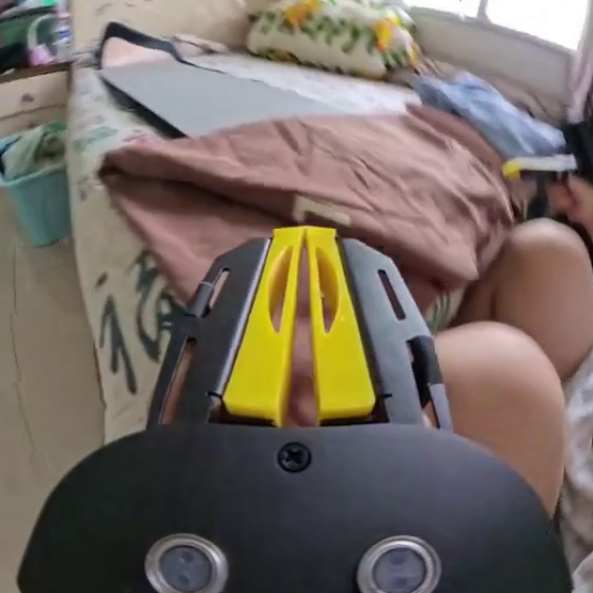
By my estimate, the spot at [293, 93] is 74 centimetres from the camera.
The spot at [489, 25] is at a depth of 107 centimetres.
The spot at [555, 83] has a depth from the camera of 101 centimetres.
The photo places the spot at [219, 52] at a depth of 150 centimetres.
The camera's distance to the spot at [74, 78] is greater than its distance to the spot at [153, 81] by 14 centimetres.
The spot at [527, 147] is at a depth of 54 centimetres.
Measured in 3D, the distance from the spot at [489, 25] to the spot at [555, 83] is 56 centimetres.
